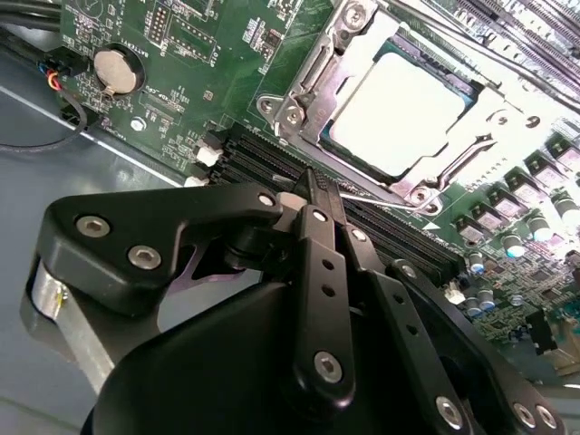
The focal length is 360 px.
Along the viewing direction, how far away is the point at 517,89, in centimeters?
13.5 centimeters, roughly.
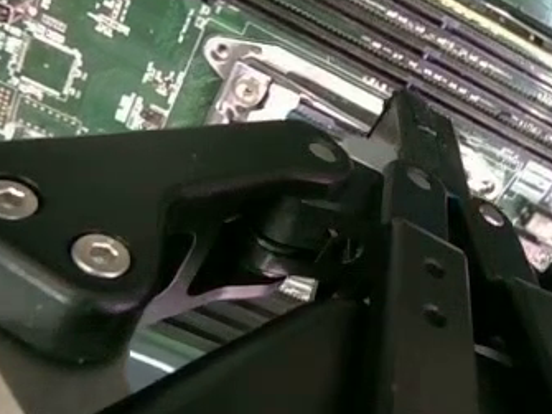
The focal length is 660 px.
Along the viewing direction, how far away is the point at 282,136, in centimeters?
11.4 centimeters, roughly.
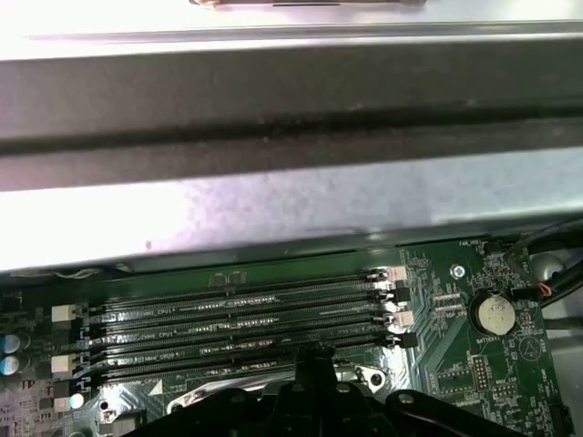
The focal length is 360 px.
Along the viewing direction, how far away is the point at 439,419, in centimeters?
8.5 centimeters, roughly.
